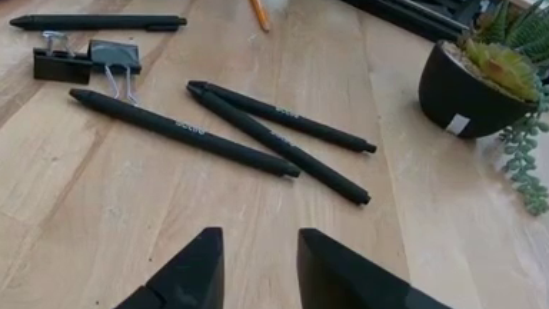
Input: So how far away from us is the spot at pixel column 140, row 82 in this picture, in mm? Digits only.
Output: 302
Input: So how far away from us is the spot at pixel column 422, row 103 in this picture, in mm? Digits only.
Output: 463
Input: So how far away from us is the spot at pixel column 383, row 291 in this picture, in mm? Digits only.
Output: 74
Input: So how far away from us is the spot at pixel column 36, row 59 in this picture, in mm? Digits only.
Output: 256
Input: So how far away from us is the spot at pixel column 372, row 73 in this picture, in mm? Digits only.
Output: 491
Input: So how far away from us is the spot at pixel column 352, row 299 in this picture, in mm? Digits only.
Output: 72
